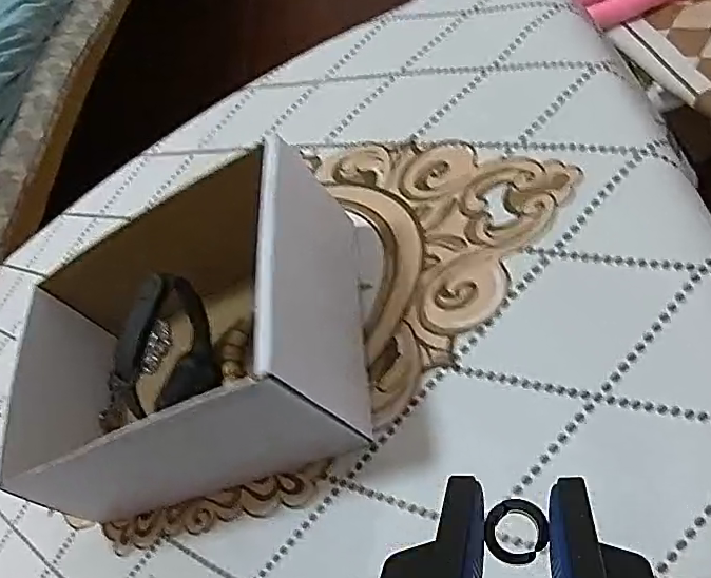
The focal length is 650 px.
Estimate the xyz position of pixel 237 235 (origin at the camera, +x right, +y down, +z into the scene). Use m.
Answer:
(-0.059, -0.027, 0.322)

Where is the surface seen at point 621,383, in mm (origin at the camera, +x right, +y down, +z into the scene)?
(93, 33, 213)

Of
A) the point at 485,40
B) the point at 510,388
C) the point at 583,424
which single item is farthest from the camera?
the point at 485,40

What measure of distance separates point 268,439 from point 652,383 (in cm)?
14.3

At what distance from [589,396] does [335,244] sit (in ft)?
0.43

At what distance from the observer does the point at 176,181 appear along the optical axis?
45.0 cm

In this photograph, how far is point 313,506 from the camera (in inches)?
10.05

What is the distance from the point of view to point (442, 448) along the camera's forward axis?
0.24 m

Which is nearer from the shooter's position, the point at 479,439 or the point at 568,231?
the point at 479,439

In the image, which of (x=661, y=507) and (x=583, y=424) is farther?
(x=583, y=424)

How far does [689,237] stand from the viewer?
226mm

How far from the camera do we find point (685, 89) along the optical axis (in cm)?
55.2

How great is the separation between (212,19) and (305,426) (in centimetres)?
186.8

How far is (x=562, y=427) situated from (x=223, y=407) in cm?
11.9

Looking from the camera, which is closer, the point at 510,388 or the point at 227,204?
the point at 510,388

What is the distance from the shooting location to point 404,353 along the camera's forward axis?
0.883 feet

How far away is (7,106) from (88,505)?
772 mm

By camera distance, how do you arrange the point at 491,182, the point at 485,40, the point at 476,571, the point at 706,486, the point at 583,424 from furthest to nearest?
1. the point at 485,40
2. the point at 491,182
3. the point at 583,424
4. the point at 706,486
5. the point at 476,571

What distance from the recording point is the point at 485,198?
0.29 m

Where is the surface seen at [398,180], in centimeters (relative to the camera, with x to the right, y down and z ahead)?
(2.1, -5.5, 32.7)

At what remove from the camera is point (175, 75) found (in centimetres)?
172.7

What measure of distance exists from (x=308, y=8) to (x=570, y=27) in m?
1.35

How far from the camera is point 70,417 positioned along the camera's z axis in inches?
12.96
